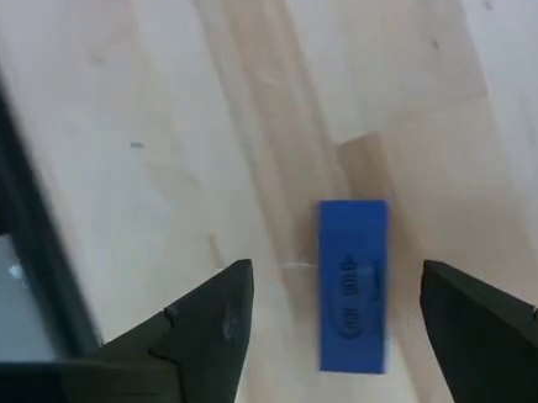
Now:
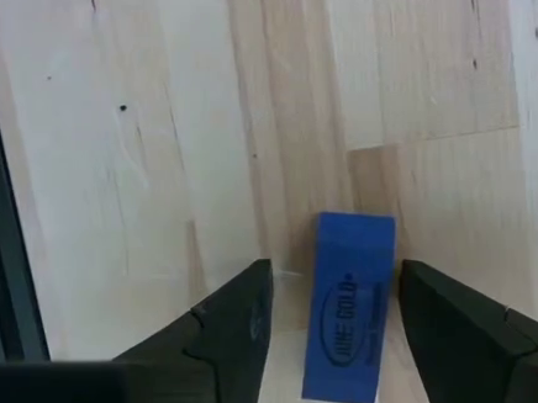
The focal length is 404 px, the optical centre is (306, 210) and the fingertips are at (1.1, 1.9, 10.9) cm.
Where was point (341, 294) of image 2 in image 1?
[344, 274]
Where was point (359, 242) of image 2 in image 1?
[356, 225]
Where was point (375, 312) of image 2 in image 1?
[376, 287]
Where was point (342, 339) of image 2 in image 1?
[349, 314]
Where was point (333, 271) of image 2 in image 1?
[336, 254]
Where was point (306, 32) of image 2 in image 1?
[279, 49]
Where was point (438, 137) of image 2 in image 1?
[414, 117]
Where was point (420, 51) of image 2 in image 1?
[383, 43]
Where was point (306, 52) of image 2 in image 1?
[282, 66]
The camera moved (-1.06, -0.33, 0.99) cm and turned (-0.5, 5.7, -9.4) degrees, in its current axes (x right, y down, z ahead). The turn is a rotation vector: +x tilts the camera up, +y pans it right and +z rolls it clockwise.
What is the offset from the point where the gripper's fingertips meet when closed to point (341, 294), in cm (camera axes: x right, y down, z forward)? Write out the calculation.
Same point in image 1: (344, 274)
Lens distortion: small
Without the rotation = (344, 274) rotated by (0.5, -5.7, 9.4) degrees = (293, 272)
Parallax in x = 293 - 341 = -48 px
Pixels from centre = 293 - 306 = -13 px
Depth = (focal length * move right - pixels from centre * move ahead) / parallax = (404 * (-1.06) - (-13) * 0.99) / (-48) = (-428.24 - (-12.87)) / (-48) = -415.37 / (-48) = 8.7 cm
Right of the camera = (x - centre x) * depth / focal length = (341 - 306) * 8.7 / 404 = 0.8 cm
Down from the camera = (y - centre y) * depth / focal length = (294 - 210) * 8.7 / 404 = 1.8 cm
From the fingertips = (right, down, depth) - fingertips = (0.8, 1.8, 8.7) - (1.1, 1.9, 10.9) = (-0.3, -0.1, -2.2) cm
Between the fingers? yes
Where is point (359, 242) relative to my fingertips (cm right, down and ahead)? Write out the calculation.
Same point in image 1: (356, 225)
Lens distortion: small
Without the rotation = (356, 225) rotated by (0.5, -5.7, 9.4) degrees = (313, 226)
Parallax in x = 313 - 359 = -46 px
Pixels from centre = 313 - 306 = 7 px
Depth = (focal length * move right - pixels from centre * move ahead) / parallax = (404 * (-1.06) - 7 * 0.99) / (-46) = (-428.24 - 6.93) / (-46) = -435.17 / (-46) = 9.5 cm
Right of the camera = (x - centre x) * depth / focal length = (359 - 306) * 9.5 / 404 = 1.2 cm
Down from the camera = (y - centre y) * depth / focal length = (242 - 210) * 9.5 / 404 = 0.8 cm
From the fingertips = (right, down, depth) - fingertips = (1.2, 0.8, 9.5) - (1.1, 1.9, 10.9) = (0.1, -1.1, -1.4) cm
Between the fingers? maybe
